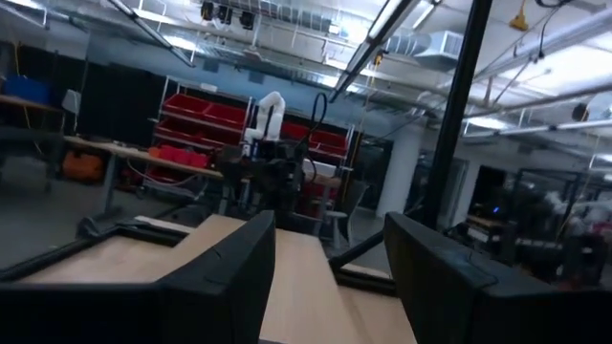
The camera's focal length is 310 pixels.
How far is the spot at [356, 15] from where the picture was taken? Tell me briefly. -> From where the picture was taken, the spot at [356, 15] is about 11.0 feet away.
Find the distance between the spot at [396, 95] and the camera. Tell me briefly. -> The spot at [396, 95] lies at roughly 15.5 feet from the camera.
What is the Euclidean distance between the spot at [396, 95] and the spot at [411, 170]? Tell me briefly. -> The distance from the spot at [396, 95] to the spot at [411, 170] is 4.0 feet.
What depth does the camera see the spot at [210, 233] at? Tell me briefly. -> The depth of the spot at [210, 233] is 1.5 feet.
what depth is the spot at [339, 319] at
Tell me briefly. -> The camera is separated from the spot at [339, 319] by 1.0 feet.
